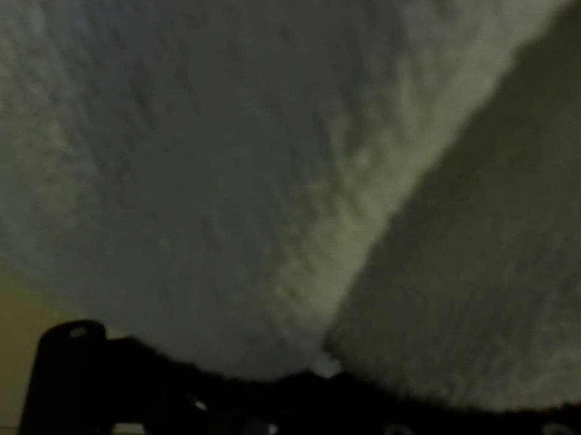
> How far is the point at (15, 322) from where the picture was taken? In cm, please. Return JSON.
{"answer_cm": 20.9}
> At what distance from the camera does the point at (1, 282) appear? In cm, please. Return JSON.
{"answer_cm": 19.3}
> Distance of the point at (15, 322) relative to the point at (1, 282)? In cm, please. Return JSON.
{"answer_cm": 2.7}
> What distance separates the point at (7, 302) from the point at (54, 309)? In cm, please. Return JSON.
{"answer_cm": 2.1}
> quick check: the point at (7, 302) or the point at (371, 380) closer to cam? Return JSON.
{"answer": "point at (371, 380)"}
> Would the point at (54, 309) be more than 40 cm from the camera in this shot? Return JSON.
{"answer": false}
